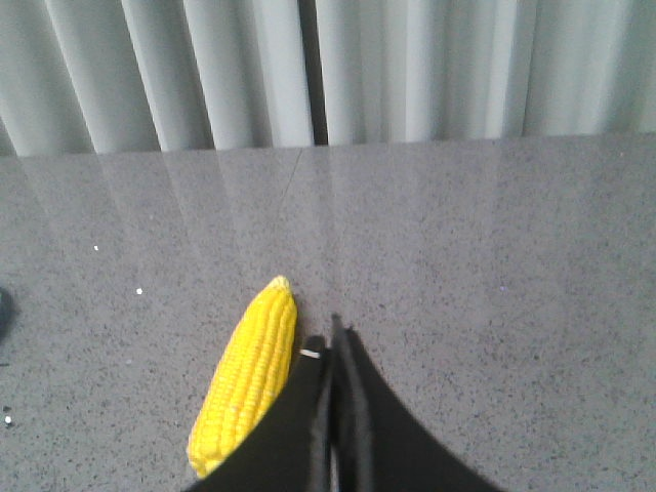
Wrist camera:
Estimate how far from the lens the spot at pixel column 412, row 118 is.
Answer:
72.0 centimeters
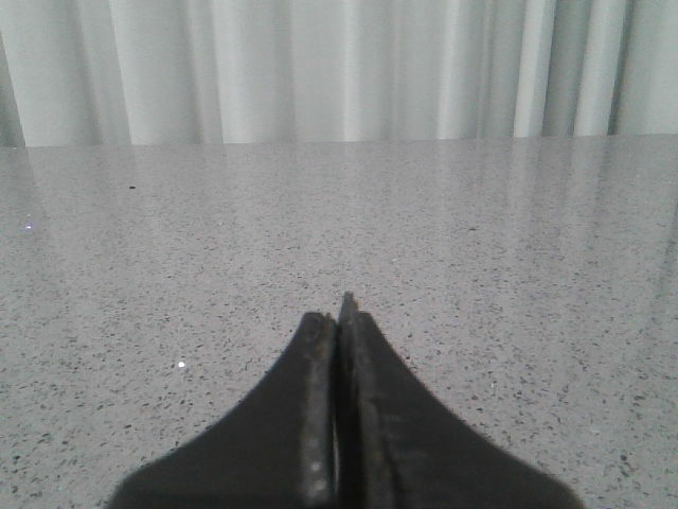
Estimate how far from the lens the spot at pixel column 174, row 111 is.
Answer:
74.3 centimeters
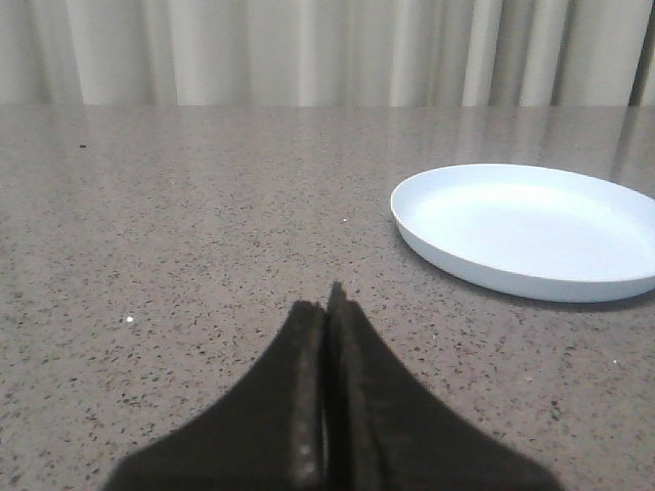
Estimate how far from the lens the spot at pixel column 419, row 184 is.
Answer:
39.2 centimeters
